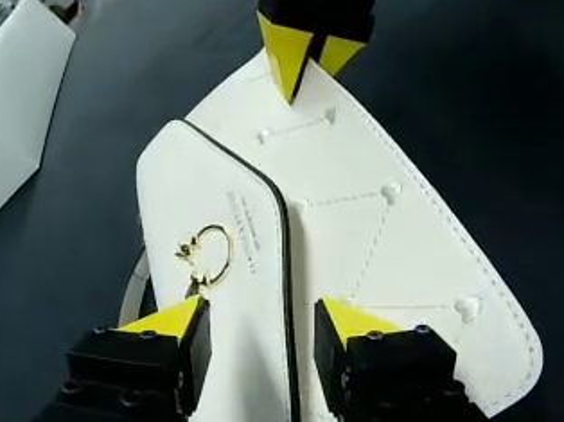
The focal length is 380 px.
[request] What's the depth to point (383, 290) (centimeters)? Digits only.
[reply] 12.5
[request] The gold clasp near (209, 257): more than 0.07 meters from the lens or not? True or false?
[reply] true
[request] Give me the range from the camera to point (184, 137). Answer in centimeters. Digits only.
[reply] 20.8
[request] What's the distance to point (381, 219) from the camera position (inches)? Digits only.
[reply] 5.2
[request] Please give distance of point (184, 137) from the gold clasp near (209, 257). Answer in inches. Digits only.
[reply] 3.2
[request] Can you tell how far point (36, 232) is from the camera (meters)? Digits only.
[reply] 0.373
